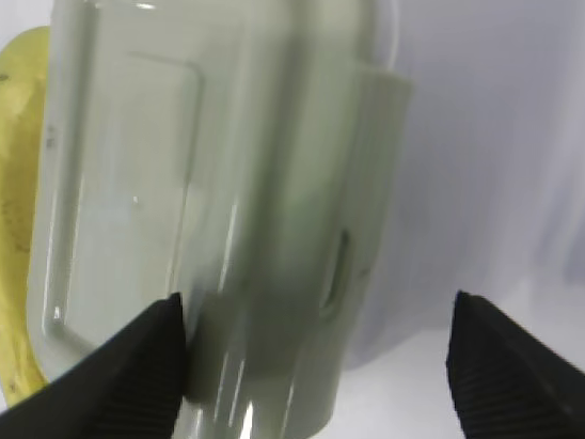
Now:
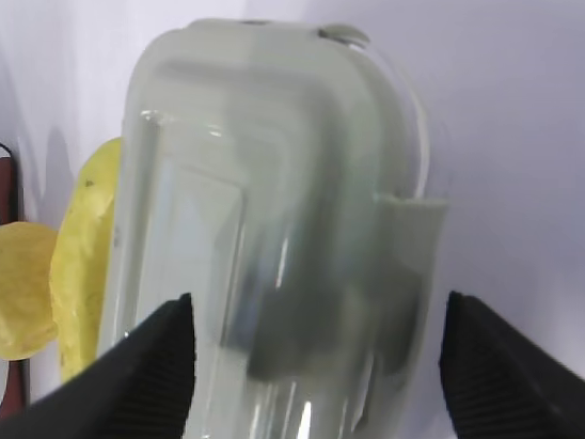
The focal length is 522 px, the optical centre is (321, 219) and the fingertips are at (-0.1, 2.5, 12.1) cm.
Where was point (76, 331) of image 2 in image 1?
out of view
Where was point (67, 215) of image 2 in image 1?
out of view
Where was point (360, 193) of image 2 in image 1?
[332, 58]
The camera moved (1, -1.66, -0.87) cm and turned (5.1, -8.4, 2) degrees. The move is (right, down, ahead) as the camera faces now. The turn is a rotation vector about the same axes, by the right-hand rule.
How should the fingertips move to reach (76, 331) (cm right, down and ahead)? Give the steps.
Match in image 1: out of view, so can't triangulate
Estimated depth ≈ 23.6 cm
Right of the camera = (x - centre x) * depth / focal length = (76 - 321) * 23.6 / 522 = -11.1 cm
Down from the camera = (y - centre y) * depth / focal length = (331 - 219) * 23.6 / 522 = 5.1 cm
Offset = (right, down, depth) - fingertips = (-11.1, 5.1, 23.6) - (-0.1, 2.5, 12.1) = (-11.0, 2.6, 11.5) cm
Would closing now pinch that exact spot? no
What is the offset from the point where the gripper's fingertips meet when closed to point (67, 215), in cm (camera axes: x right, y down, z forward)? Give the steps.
Match in image 1: out of view, so can't triangulate
Estimated depth ≈ 23.9 cm
Right of the camera = (x - centre x) * depth / focal length = (67 - 321) * 23.9 / 522 = -11.6 cm
Down from the camera = (y - centre y) * depth / focal length = (215 - 219) * 23.9 / 522 = -0.2 cm
Offset = (right, down, depth) - fingertips = (-11.6, -0.2, 23.9) - (-0.1, 2.5, 12.1) = (-11.5, -2.7, 11.8) cm
Would closing now pinch that exact spot? no
